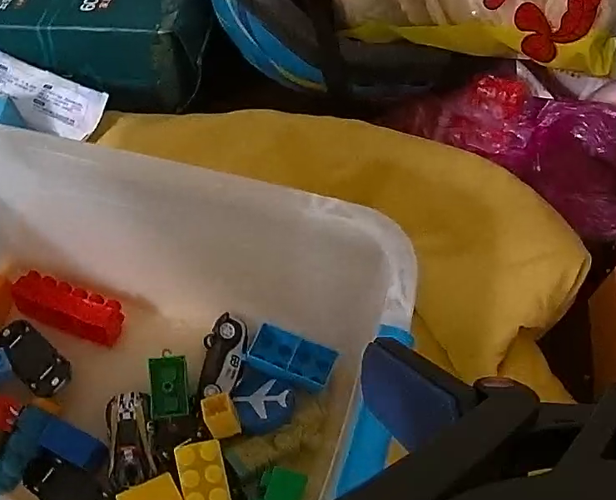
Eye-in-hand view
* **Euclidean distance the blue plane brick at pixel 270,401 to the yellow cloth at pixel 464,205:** 0.158 m
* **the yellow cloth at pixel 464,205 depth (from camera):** 0.358 m
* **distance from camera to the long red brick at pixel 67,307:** 0.366 m
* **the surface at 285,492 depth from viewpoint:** 0.312 m
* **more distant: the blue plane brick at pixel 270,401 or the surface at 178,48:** the surface at 178,48
